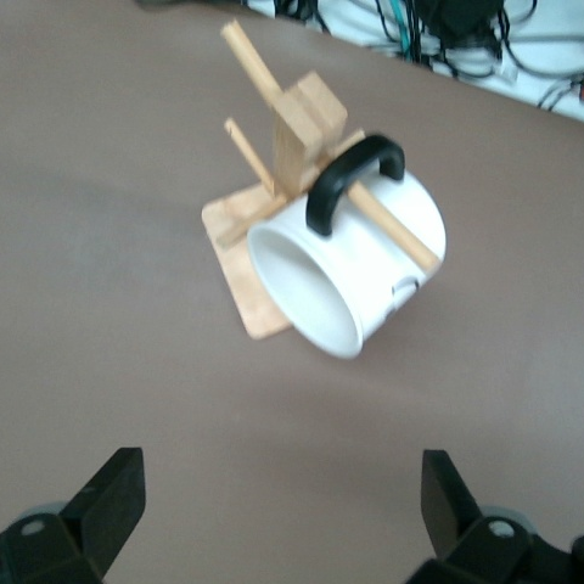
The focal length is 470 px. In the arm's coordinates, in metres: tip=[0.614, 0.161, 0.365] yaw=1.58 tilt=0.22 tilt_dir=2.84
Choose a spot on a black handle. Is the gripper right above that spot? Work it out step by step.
Black handle: pixel (375, 146)
Spot straight below the gripper: (282, 394)
Offset right in the image ≈ 0.046 m
Offset up in the image ≈ 0.141 m
Image right, in the arm's axes = (cos(yaw), sin(yaw)) = (cos(1.58), sin(1.58)) = (-0.009, 1.000)
Image up, in the arm's axes = (-sin(yaw), cos(yaw)) = (-1.000, -0.009)
Move = offset right × image right + offset up × image up = 0.046 × (-0.009, 1.000) + 0.141 × (-1.000, -0.009) = (-0.141, 0.045) m
Goal = tip + move = (0.614, 0.161) + (-0.141, 0.045) = (0.473, 0.206) m
Distance to move = √((-0.141)² + 0.045²) = 0.148 m
Lined up (within 0.02 m)? 0.148 ≥ 0.02, so no
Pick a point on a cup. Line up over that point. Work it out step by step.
Cup: pixel (337, 285)
Spot straight below the gripper: (282, 394)
Offset right in the image ≈ 0.030 m
Offset up in the image ≈ 0.077 m
Image right, in the arm's axes = (cos(yaw), sin(yaw)) = (cos(1.58), sin(1.58)) = (-0.009, 1.000)
Image up, in the arm's axes = (-sin(yaw), cos(yaw)) = (-1.000, -0.009)
Move = offset right × image right + offset up × image up = 0.030 × (-0.009, 1.000) + 0.077 × (-1.000, -0.009) = (-0.077, 0.029) m
Goal = tip + move = (0.614, 0.161) + (-0.077, 0.029) = (0.537, 0.190) m
Distance to move = √((-0.077)² + 0.029²) = 0.082 m
Lined up before the move (within 0.02 m)? 0.082 ≥ 0.02, so no
